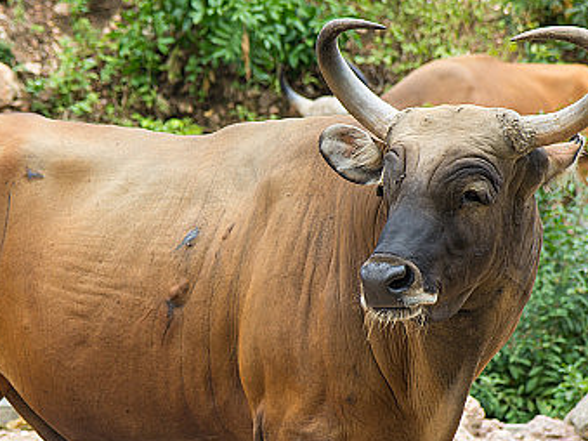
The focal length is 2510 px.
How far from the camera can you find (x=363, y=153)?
7.36 m

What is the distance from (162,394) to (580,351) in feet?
32.9

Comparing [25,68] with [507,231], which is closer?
[507,231]

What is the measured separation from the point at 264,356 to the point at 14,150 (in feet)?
5.80

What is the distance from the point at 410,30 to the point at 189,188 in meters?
19.0

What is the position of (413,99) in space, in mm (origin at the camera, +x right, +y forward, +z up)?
(1008, 21264, 1015)

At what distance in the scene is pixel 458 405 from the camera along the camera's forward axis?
7.69 metres

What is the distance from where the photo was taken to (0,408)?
1728cm

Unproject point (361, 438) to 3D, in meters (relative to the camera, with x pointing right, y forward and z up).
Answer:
(0.20, 7.46, -0.65)

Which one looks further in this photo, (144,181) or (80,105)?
(80,105)

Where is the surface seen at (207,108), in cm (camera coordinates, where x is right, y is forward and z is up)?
(-91, 2627, 117)

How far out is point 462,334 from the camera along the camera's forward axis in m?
7.40

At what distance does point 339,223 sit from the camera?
766 centimetres

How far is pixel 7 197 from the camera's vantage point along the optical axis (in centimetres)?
880

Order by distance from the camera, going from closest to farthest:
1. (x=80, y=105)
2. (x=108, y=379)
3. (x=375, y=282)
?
(x=375, y=282), (x=108, y=379), (x=80, y=105)

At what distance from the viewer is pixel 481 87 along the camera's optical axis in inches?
835

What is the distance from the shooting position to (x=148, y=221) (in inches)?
329

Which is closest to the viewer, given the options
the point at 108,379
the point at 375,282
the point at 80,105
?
the point at 375,282

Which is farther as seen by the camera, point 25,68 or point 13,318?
point 25,68

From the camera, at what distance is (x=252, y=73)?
83.7ft

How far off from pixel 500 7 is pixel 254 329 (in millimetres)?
20440

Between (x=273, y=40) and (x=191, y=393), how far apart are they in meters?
16.9

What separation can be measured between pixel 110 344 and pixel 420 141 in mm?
1583
